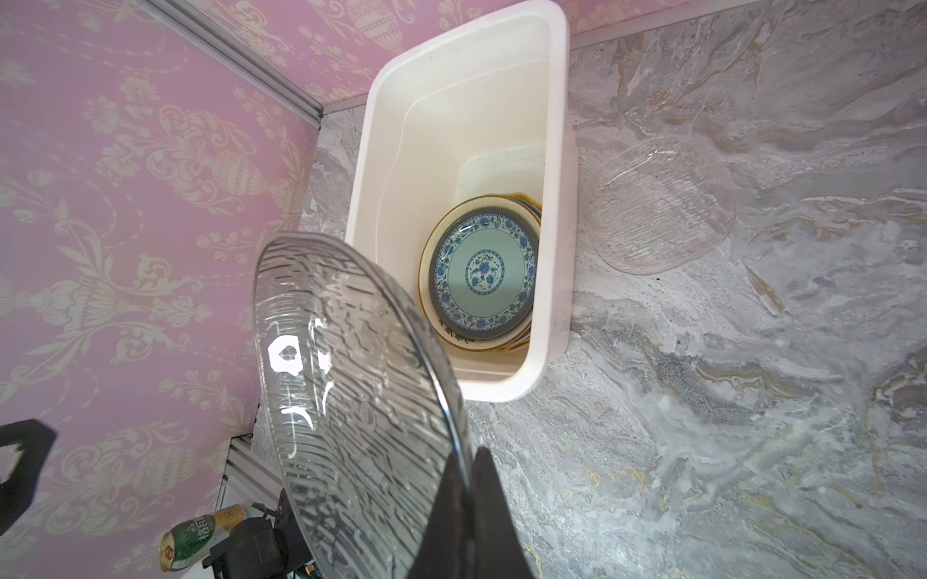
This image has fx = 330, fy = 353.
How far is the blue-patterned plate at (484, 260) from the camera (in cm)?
38.0
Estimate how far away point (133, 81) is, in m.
0.54
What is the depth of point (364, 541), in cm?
14.8
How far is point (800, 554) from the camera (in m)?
0.28
